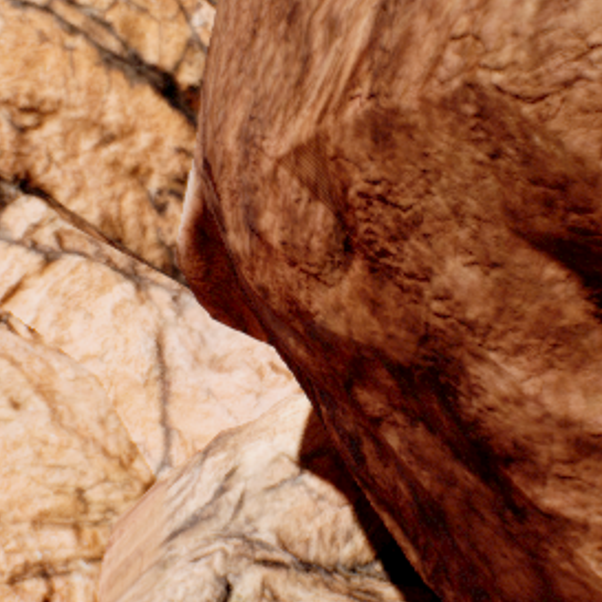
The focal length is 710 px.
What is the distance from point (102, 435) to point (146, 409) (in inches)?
52.7

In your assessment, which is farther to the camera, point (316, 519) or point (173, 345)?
point (173, 345)

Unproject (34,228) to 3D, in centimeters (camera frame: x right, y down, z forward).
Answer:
(-804, -226, 2164)

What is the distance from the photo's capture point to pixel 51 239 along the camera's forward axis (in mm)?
21495

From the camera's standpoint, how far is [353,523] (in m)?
14.9

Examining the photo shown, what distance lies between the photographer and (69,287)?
2099cm

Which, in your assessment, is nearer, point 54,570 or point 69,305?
point 54,570

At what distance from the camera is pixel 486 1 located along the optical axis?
243cm

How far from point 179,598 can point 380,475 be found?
862cm

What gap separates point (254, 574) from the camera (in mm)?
13280

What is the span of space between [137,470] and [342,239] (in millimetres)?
16646

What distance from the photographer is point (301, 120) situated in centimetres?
355

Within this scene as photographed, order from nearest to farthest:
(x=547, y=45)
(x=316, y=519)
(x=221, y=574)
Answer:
(x=547, y=45), (x=221, y=574), (x=316, y=519)

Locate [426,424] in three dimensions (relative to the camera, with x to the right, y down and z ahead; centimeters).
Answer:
(71, 68, 394)

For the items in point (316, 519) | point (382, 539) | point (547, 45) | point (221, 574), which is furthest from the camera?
point (382, 539)

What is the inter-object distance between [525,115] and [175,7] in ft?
89.6

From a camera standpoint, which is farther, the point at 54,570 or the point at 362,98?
the point at 54,570

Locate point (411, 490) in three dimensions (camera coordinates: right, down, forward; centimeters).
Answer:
(76, 127, 482)

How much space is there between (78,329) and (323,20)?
60.2 ft

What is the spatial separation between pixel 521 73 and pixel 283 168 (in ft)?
5.96

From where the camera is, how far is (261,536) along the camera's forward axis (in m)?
13.9

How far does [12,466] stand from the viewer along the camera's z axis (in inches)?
679

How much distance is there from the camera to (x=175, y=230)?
25699mm
